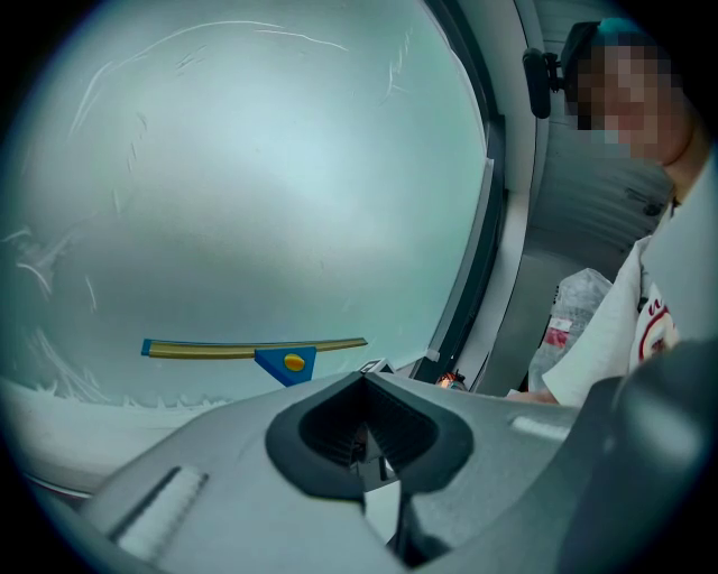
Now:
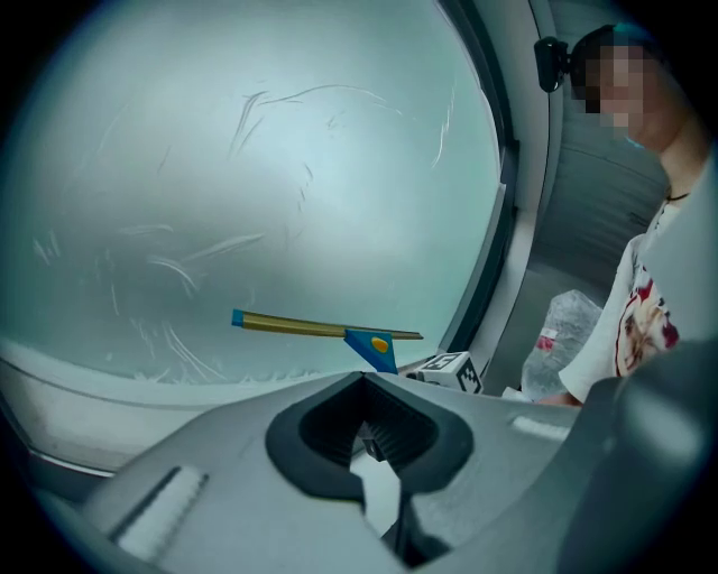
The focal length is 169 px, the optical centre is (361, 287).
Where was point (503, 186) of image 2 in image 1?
[490, 161]
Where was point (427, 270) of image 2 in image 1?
[393, 254]
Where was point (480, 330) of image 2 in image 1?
[476, 324]
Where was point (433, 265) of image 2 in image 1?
[402, 246]
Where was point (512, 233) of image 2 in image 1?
[504, 218]
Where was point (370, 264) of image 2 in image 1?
[268, 240]
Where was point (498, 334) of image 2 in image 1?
[495, 328]
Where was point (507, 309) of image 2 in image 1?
[504, 301]
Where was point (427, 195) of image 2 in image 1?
[374, 142]
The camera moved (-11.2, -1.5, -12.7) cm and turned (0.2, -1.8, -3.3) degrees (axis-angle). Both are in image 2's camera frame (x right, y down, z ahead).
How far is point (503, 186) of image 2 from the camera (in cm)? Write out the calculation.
In image 1: (490, 161)
Lens distortion: too large to triangulate
Depth: about 85.9 cm
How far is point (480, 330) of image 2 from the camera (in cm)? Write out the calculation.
In image 1: (476, 324)
Lens distortion: too large to triangulate
Depth: about 156.0 cm
